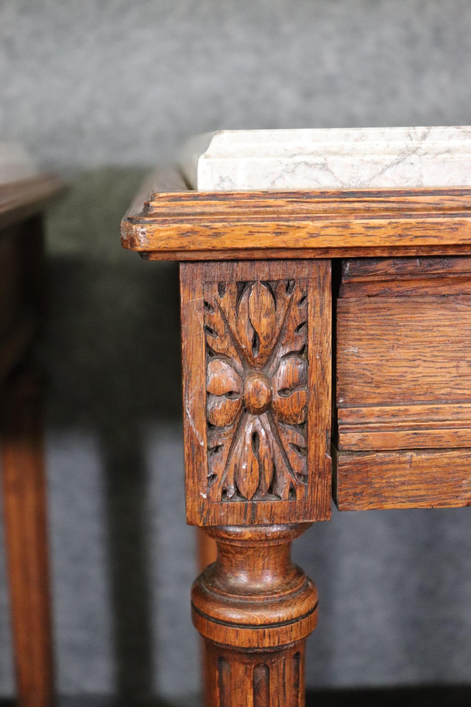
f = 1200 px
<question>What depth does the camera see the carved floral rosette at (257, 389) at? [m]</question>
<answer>approx. 0.477 metres</answer>
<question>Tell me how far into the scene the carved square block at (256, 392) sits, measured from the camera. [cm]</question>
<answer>approx. 47.7 centimetres</answer>
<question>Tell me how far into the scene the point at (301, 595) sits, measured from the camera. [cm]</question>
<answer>approx. 51.8 centimetres</answer>
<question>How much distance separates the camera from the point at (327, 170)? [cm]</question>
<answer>approx. 47.2 centimetres</answer>
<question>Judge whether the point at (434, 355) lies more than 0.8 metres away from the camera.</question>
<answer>no</answer>
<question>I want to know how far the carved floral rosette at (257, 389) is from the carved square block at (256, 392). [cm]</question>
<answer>approx. 0.1 centimetres</answer>
